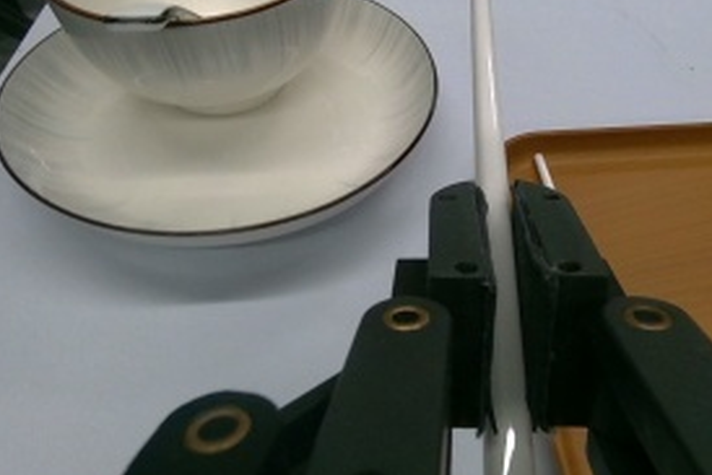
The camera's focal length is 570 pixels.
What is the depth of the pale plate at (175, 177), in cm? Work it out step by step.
True span: about 16.5 cm
Opposite edges: (1, 159), (435, 95)
Apparent span = sqrt((435 - 1)^2 + (159 - 95)^2) = 439 px
Distance = focal length * true span / apparent span = 570 * 16.5 / 439 = 21.4 cm
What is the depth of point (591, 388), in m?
0.08
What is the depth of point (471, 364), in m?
0.08
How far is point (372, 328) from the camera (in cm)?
6.8
